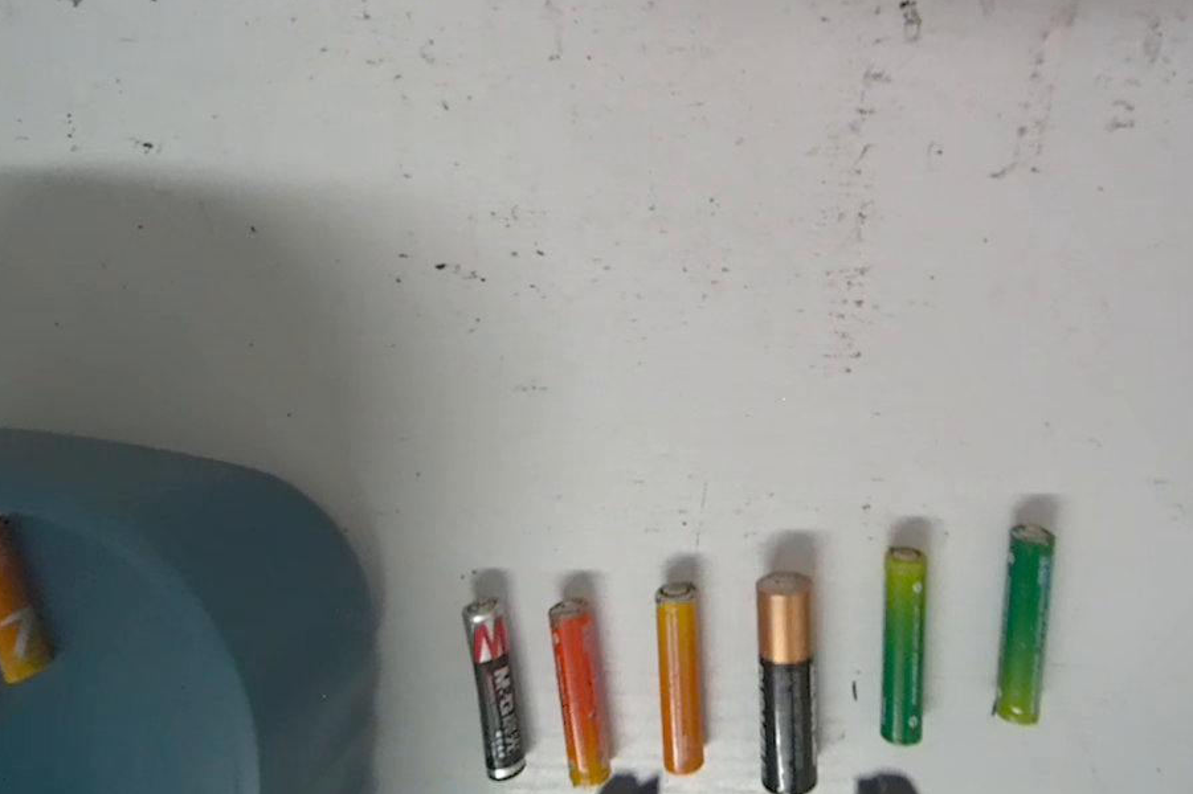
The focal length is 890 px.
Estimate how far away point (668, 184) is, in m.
0.22
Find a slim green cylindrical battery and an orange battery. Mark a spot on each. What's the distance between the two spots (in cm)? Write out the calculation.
Slim green cylindrical battery: pixel (905, 568), depth ~ 21.1 cm
Orange battery: pixel (674, 606), depth ~ 21.8 cm
Difference in the image plane ~ 5.6 cm
Depth difference = 21.8 - 21.1 = 0.7 cm
Distance = sqrt(difference in the image plane**2 + depth difference**2) = sqrt(5.6**2 + 0.7**2) = 5.6 cm
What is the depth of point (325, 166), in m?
0.23
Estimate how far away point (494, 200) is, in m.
0.22
